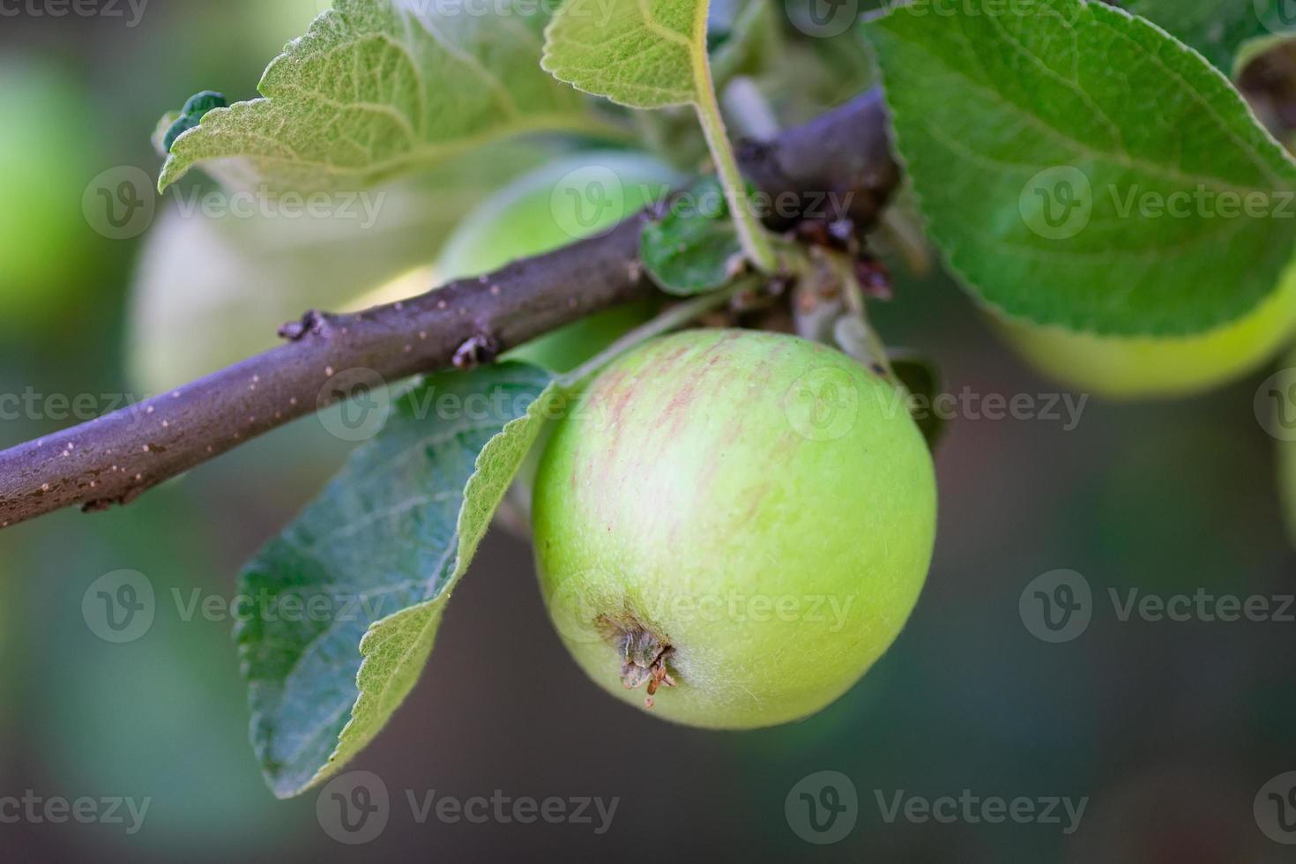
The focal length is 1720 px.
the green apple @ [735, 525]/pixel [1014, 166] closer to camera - The green apple @ [735, 525].
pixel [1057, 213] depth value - 25.7 centimetres.
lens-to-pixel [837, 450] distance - 21.7 centimetres.
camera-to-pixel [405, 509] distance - 24.6 centimetres.
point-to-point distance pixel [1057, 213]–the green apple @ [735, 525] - 8.1 centimetres.
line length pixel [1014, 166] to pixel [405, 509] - 10.2 centimetres.
